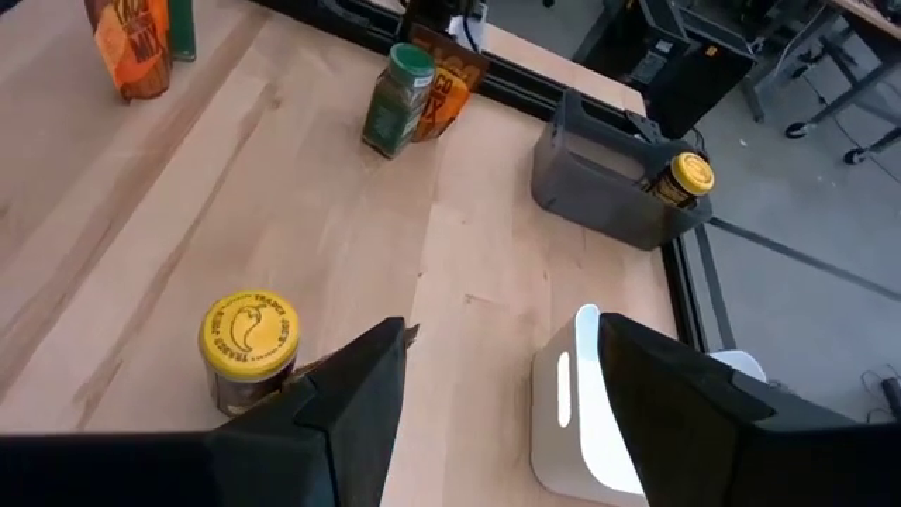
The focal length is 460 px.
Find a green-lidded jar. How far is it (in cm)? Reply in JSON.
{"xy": [404, 79], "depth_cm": 41.1}
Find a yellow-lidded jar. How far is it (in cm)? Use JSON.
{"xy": [248, 337], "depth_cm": 23.4}
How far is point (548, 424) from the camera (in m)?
0.353
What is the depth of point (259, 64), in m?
0.491
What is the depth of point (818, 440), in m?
0.048
